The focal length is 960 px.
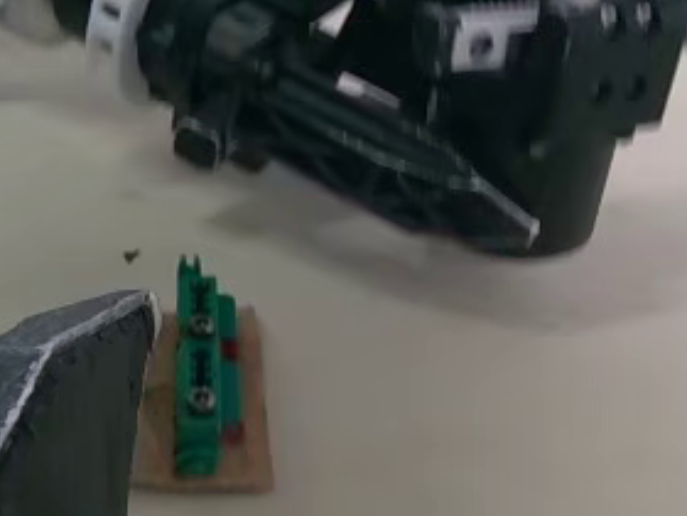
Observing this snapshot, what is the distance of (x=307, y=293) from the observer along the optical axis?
0.241 m

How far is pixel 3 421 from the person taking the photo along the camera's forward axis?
0.230 ft

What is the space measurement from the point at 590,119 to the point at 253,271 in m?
0.091

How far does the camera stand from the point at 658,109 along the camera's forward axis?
23.2 centimetres

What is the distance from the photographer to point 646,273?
26.9cm

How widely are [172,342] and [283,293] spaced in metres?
0.035

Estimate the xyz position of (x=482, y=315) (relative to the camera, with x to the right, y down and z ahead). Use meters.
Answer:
(0.036, 0.015, 0.245)

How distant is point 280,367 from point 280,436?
0.067 ft

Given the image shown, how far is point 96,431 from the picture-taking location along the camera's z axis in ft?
0.284

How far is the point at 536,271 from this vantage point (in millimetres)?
263

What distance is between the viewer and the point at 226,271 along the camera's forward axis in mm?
243

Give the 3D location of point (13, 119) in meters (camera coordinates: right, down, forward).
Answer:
(-0.095, -0.040, 0.283)

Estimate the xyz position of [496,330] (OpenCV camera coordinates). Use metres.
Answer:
(0.039, 0.018, 0.240)

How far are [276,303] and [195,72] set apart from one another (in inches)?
2.38

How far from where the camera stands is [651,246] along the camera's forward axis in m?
0.281

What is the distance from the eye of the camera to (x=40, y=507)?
73 millimetres

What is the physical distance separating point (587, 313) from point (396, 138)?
7.5 centimetres

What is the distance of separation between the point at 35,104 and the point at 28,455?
23.8 centimetres
